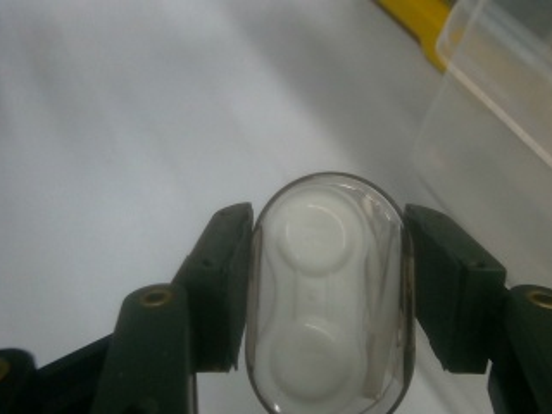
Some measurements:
The spot at (325, 62) is how far from the camera?
It's roughly 22.9 centimetres from the lens.
The spot at (506, 144) is how far from the camera?
It's roughly 20.2 centimetres from the lens.
The spot at (80, 216) is how far from the camera?
It's roughly 18.5 centimetres from the lens.
The spot at (130, 254) is how far from the camera?
It's roughly 17.6 centimetres from the lens.
The spot at (276, 330) is how far from the camera?
It's roughly 7.3 centimetres from the lens.
The spot at (363, 164) is how far from the camera?
It's roughly 19.6 centimetres from the lens.
How far is the spot at (233, 240) from me, looking through this camera?
About 7.6 centimetres.
What's the straight distance from the spot at (276, 330) over to the spot at (233, 240)?
Estimated: 1.9 centimetres.
